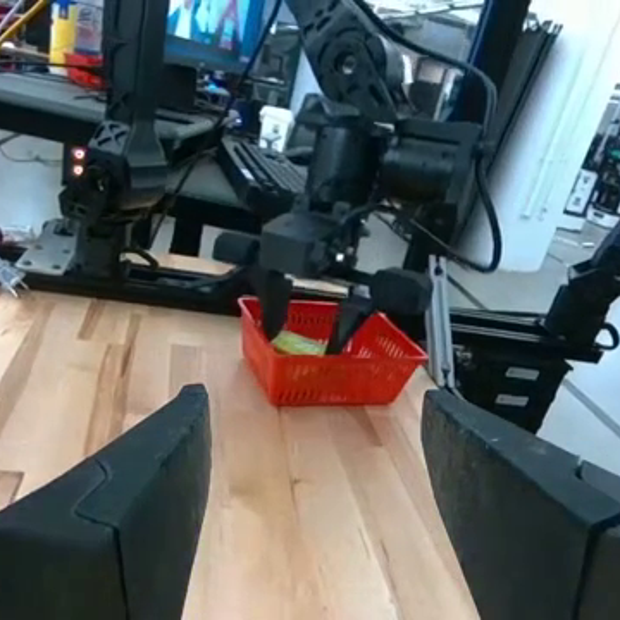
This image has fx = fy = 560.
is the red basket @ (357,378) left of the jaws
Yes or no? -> no
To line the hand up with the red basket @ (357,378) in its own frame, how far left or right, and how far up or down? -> The gripper should go 6.7cm right and 16.5cm down.
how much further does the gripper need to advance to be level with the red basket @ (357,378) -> Still 34.8cm.
